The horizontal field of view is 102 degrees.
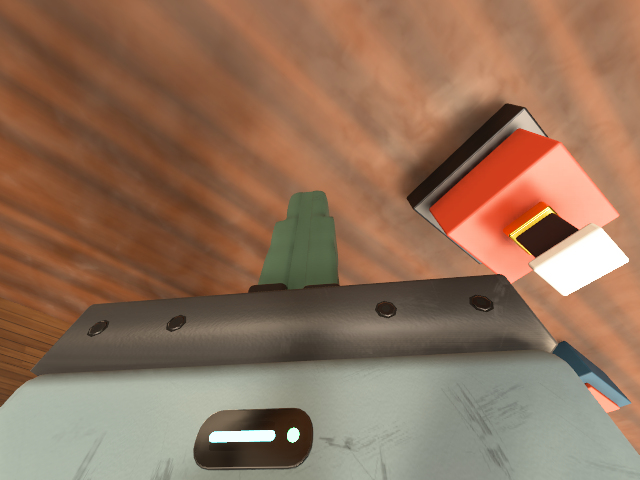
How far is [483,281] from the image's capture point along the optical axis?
0.062m

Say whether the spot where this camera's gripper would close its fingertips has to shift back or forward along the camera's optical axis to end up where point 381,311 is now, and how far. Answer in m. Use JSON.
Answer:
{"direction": "back", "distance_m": 0.093}

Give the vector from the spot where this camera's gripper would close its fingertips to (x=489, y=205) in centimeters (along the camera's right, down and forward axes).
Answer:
(13.0, -0.6, 4.1)

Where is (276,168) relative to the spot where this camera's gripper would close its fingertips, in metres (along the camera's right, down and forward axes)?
(-0.036, -0.050, 0.100)

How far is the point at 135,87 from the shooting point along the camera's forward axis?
0.215 meters

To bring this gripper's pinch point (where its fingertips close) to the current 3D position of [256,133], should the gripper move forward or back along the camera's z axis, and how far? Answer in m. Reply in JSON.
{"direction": "forward", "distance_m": 0.082}

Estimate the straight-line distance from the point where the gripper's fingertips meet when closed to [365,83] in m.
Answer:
0.130

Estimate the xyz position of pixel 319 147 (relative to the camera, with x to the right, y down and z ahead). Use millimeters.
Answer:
(0, -85, 240)

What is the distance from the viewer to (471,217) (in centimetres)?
19.8

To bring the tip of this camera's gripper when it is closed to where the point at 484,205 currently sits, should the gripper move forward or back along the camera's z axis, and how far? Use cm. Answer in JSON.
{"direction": "forward", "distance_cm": 4.1}

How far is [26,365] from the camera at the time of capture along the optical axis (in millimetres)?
1974

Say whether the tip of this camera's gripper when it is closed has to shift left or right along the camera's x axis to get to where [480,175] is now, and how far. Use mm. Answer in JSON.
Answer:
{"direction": "right", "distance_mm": 134}

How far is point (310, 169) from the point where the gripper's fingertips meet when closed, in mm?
111

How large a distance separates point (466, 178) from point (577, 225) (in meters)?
0.087

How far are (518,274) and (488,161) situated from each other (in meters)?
0.103

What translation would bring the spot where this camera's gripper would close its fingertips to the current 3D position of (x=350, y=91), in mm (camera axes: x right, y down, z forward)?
(30, -103, 63)

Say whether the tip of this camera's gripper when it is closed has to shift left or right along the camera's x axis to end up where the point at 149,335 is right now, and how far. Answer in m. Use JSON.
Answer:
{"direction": "left", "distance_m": 0.035}

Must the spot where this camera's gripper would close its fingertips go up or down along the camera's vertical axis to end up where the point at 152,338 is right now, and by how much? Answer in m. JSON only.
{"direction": "down", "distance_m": 0.042}

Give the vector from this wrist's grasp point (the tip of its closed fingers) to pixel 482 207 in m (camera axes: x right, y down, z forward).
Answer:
(0.126, -0.005, 0.042)

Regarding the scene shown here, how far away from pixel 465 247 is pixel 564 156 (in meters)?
0.085
